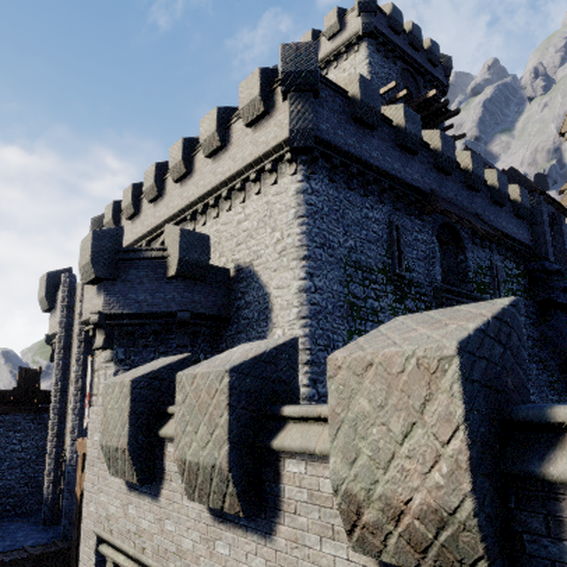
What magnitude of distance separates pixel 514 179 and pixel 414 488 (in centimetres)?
3526

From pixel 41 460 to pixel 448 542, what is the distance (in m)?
23.6

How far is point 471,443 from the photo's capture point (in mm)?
3151

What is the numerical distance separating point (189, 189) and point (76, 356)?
930cm

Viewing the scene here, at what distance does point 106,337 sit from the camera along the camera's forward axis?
55.3 feet

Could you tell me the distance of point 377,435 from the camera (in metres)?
3.70

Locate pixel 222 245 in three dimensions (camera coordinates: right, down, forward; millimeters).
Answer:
(-2644, -1627, 19408)

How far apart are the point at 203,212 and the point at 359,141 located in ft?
24.9

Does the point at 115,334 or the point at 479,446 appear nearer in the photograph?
the point at 479,446

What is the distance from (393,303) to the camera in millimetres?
18196

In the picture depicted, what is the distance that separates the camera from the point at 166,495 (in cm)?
714

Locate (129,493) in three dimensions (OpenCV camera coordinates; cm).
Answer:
(-293, 400, 819)

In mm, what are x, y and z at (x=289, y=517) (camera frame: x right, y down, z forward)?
(70, 2701, 5000)

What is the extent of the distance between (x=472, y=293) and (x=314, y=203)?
10269 mm

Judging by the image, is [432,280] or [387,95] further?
[387,95]

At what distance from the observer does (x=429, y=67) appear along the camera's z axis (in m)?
36.8

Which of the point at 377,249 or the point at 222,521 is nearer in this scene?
the point at 222,521

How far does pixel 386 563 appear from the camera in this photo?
400 cm

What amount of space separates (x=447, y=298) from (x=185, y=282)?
11.7 metres

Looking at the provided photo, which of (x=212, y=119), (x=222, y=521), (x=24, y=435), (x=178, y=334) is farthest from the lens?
(x=24, y=435)

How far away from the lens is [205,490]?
18.7 ft

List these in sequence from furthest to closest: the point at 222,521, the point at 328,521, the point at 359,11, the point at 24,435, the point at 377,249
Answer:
1. the point at 359,11
2. the point at 24,435
3. the point at 377,249
4. the point at 222,521
5. the point at 328,521

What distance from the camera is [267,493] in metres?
5.35
